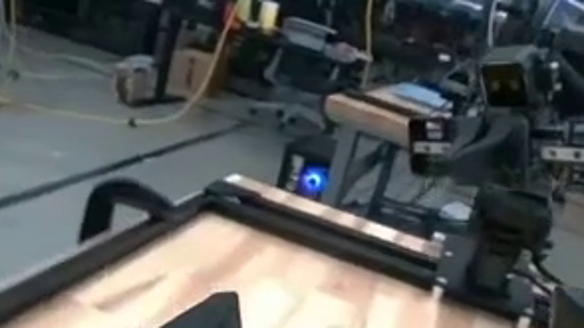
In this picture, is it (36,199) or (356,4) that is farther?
(356,4)

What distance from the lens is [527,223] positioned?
744mm

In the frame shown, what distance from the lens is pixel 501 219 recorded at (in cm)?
76.3

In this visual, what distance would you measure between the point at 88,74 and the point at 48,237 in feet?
11.077

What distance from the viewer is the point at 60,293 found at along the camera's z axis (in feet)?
1.927

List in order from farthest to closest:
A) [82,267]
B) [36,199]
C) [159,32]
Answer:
[159,32], [36,199], [82,267]

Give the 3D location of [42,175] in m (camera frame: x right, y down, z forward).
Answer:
(-1.303, 0.069, 3.473)

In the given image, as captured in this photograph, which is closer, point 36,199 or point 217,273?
point 217,273

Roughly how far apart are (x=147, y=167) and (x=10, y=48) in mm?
2671

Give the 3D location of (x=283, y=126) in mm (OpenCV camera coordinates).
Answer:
(-65, -307, 5436)

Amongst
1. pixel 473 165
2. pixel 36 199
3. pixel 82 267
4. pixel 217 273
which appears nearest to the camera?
pixel 473 165

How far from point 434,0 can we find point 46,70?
3321 mm

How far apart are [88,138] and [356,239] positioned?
146.67 inches

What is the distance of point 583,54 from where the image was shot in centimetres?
55.6

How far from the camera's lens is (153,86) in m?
5.450

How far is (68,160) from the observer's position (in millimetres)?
3809

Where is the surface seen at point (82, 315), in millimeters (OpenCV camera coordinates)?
(-181, 132, 563)

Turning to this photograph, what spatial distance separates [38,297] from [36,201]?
2774mm

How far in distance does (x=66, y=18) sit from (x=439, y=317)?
18.056 ft

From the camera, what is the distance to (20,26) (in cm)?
578.6

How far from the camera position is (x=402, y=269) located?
82.4 cm

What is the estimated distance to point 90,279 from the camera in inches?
24.61

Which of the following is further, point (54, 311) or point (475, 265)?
point (475, 265)
